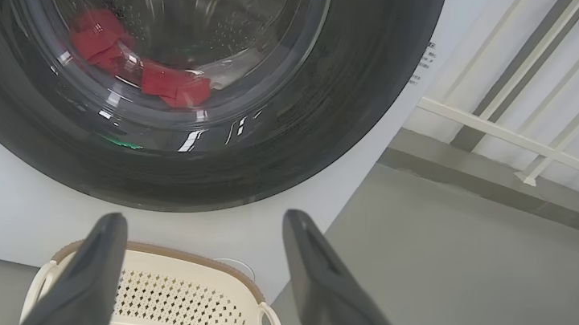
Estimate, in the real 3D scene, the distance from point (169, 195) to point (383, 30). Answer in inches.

around 11 inches

